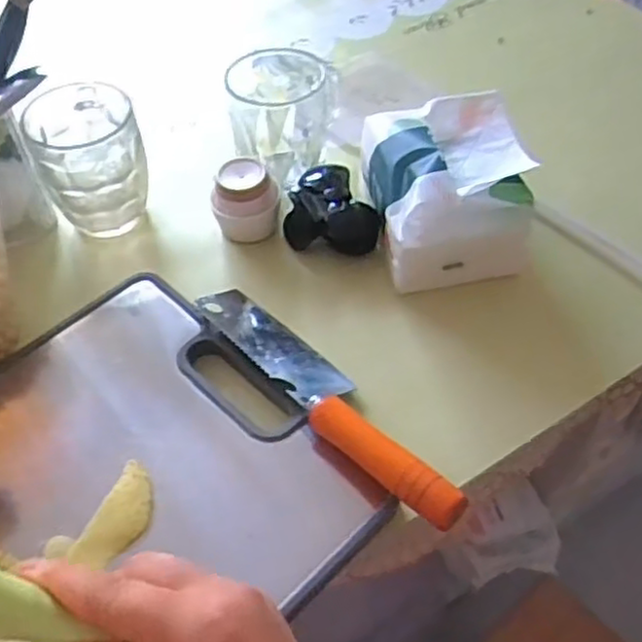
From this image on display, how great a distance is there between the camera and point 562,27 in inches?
27.62

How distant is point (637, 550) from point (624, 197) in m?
0.663

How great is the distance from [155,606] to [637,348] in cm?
32.5

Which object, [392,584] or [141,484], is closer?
[141,484]

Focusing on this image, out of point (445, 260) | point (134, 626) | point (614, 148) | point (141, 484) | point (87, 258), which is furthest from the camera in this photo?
point (614, 148)

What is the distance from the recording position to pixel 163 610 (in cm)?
27.5

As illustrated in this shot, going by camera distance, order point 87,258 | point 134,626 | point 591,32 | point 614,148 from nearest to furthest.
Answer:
point 134,626 → point 87,258 → point 614,148 → point 591,32

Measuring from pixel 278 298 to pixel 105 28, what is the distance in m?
0.404

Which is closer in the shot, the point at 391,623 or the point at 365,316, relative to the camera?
the point at 365,316

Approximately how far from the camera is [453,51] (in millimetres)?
696

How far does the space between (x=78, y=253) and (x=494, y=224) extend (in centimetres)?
30.7

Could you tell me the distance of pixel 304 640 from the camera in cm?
71.4

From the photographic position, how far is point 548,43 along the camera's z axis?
0.683m

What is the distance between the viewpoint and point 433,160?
0.472 m

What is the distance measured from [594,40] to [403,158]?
325 millimetres

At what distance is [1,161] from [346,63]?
0.333 m

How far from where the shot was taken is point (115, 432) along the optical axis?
608mm

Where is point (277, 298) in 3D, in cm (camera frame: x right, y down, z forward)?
(-3.1, -1.6, 50.3)

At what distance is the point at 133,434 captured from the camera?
617mm

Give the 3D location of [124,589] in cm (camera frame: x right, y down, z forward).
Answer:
(-7.8, 10.8, 28.1)

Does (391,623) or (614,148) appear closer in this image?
(614,148)

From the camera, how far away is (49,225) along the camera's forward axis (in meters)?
0.553

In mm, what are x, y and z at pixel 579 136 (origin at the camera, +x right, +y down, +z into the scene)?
(221, -158, 612)
